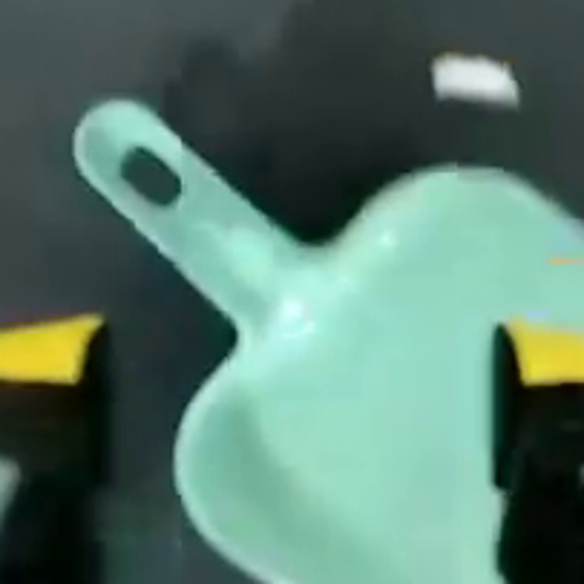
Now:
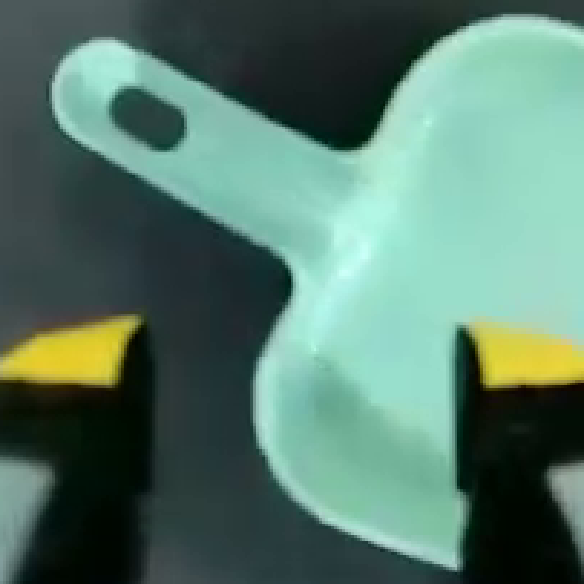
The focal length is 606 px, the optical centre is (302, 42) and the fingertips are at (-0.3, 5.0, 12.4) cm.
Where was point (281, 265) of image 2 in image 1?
[230, 324]
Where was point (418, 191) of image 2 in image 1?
[364, 294]
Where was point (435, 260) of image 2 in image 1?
[368, 354]
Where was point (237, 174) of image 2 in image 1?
[212, 241]
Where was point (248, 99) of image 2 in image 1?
[236, 180]
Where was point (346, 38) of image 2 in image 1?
[333, 148]
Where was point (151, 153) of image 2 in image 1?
[145, 206]
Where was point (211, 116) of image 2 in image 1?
[202, 188]
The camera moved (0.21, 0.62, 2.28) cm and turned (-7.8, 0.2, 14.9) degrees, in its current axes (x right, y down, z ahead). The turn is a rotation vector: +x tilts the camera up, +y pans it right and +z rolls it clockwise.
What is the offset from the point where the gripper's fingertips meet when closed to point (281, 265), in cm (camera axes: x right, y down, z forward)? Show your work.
Match in image 1: (230, 324)
Lens distortion: too large to triangulate
Depth by eye ≈ 16.1 cm
Right of the camera ≈ -0.6 cm
Down from the camera ≈ 6.2 cm
Offset = (right, down, depth) − fingertips = (-0.6, 6.2, 16.1) − (-0.3, 5.0, 12.4) = (-0.3, 1.2, 3.7) cm
Would closing now pinch that exact spot? no
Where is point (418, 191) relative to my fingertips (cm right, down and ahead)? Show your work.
Match in image 1: (364, 294)
Lens distortion: too large to triangulate
Depth by eye ≈ 15.9 cm
Right of the camera = (x − centre x) × depth / focal length = (418 − 302) × 15.9 / 606 = 3.0 cm
Down from the camera = (y − centre y) × depth / focal length = (191 − 42) × 15.9 / 606 = 3.9 cm
Offset = (right, down, depth) − fingertips = (3.0, 3.9, 15.9) − (-0.3, 5.0, 12.4) = (3.3, -1.1, 3.5) cm
Would closing now pinch that exact spot? no
